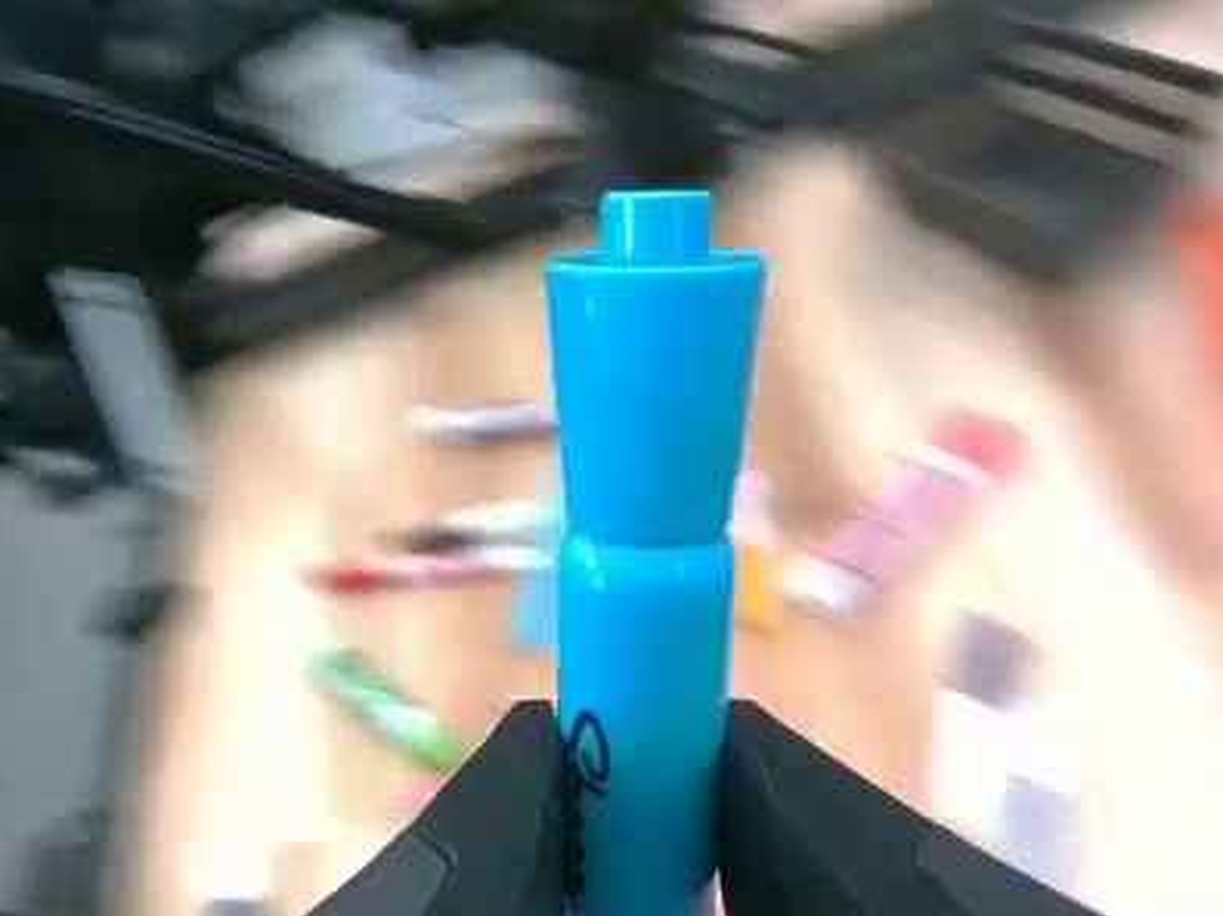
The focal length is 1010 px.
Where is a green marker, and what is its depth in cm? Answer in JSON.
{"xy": [354, 682], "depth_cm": 49.6}
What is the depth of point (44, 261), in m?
0.654
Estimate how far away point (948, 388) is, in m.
0.475
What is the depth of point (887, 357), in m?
0.498
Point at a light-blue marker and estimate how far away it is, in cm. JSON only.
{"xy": [654, 298], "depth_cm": 7.9}
